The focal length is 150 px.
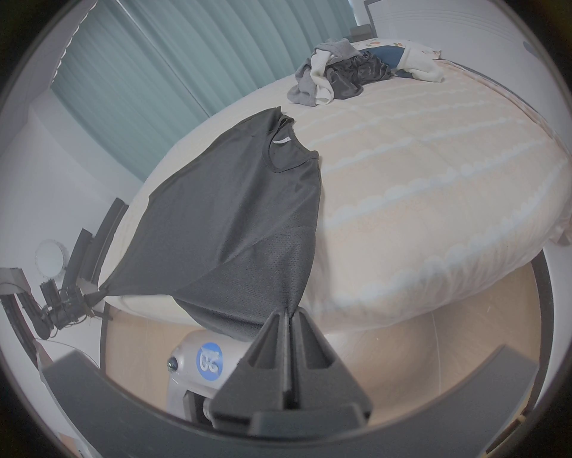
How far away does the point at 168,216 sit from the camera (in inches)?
12.08

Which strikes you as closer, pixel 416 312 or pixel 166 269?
pixel 416 312

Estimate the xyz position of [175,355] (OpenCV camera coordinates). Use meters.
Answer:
(-0.318, 0.363, 0.307)

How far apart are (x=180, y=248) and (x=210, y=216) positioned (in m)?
0.076

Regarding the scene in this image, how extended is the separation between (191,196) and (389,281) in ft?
1.192

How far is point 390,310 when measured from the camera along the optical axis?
11.2 centimetres

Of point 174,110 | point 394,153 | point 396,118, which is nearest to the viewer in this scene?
point 394,153

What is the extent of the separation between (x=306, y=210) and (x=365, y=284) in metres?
0.087

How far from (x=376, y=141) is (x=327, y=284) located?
20.2cm

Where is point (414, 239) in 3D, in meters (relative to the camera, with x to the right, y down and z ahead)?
(0.111, 0.009, 0.110)

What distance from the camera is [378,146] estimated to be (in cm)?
17.6

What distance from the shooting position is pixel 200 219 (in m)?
0.238

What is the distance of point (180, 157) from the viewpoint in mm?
667

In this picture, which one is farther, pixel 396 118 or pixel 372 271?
pixel 396 118

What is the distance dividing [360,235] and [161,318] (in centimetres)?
37.4

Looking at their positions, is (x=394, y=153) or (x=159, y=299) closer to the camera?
(x=394, y=153)

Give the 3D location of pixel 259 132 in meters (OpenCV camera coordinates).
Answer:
(-0.060, -0.215, 0.306)

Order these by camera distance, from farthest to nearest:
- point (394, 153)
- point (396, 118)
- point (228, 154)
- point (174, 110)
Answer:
1. point (174, 110)
2. point (228, 154)
3. point (396, 118)
4. point (394, 153)

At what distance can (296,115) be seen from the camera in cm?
32.4

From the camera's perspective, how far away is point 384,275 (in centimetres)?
11.2

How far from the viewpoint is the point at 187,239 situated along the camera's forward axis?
230mm

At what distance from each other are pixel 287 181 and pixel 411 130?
0.681 ft

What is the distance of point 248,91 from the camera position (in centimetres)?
118.3
